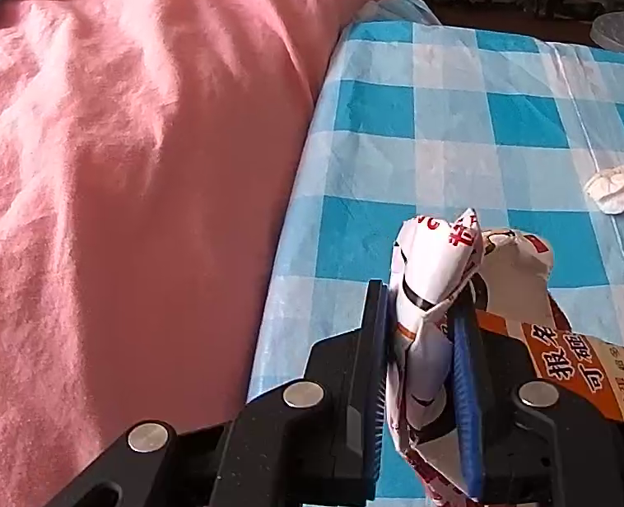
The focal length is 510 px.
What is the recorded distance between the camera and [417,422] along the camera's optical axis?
0.108 m

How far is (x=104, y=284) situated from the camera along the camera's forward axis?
230 millimetres

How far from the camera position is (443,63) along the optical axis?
37.1 centimetres

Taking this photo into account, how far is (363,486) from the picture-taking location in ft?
0.239

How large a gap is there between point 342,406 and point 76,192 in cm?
20.8

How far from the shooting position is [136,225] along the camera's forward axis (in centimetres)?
25.2

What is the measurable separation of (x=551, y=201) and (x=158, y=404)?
0.828 ft

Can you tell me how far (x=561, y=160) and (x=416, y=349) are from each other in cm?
26.3

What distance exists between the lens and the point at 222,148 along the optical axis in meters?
0.299

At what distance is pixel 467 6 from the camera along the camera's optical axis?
119.8 cm

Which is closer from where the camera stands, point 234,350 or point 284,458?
point 284,458

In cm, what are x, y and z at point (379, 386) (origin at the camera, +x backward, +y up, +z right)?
(-9.0, -2.4, 1.1)

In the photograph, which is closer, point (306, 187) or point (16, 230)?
point (16, 230)

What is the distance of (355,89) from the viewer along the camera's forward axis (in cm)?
35.6

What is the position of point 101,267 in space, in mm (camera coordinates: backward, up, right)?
(-232, -10, -102)

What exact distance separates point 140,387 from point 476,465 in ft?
0.601

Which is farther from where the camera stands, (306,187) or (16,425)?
(306,187)
